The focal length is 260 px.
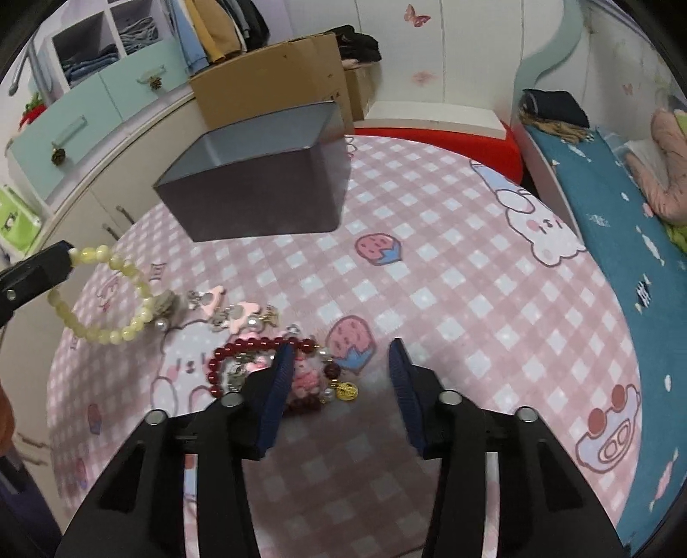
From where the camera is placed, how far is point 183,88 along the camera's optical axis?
70.2cm

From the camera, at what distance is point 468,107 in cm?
102.6

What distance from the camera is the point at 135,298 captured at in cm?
19.8

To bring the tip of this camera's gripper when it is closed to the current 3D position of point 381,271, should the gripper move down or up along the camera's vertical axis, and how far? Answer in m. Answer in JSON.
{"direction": "up", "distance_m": 0.046}

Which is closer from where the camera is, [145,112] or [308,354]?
[308,354]

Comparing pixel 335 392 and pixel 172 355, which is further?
pixel 172 355

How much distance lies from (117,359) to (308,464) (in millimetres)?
185

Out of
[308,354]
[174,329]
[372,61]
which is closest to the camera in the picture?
[308,354]

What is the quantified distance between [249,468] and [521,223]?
240 millimetres

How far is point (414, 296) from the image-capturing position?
5.87 inches

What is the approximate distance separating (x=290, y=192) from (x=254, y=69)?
72.8cm

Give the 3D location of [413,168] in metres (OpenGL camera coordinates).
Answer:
(0.068, 0.106, -0.218)

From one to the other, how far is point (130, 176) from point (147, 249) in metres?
0.608

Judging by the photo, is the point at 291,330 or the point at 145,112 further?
the point at 145,112

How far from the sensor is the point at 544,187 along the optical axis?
71.5cm

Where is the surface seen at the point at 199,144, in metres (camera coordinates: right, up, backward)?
(-0.139, 0.142, -0.211)

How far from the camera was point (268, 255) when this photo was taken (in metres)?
0.189

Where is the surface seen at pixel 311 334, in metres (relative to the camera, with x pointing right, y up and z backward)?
(-0.015, -0.027, -0.148)

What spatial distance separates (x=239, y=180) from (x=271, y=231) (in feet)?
0.166

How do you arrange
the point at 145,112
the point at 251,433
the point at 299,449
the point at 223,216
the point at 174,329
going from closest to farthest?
the point at 251,433 < the point at 299,449 < the point at 174,329 < the point at 223,216 < the point at 145,112

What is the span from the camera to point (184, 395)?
138mm

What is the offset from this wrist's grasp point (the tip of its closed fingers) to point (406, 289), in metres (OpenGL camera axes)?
(0.039, 0.035, -0.024)

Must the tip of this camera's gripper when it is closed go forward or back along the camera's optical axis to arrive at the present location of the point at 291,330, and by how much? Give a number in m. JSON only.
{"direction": "forward", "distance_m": 0.022}

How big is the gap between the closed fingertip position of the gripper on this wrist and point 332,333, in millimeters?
20

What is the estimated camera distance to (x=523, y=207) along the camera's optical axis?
0.561ft

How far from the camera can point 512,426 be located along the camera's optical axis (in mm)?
61

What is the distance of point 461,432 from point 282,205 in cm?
16.5
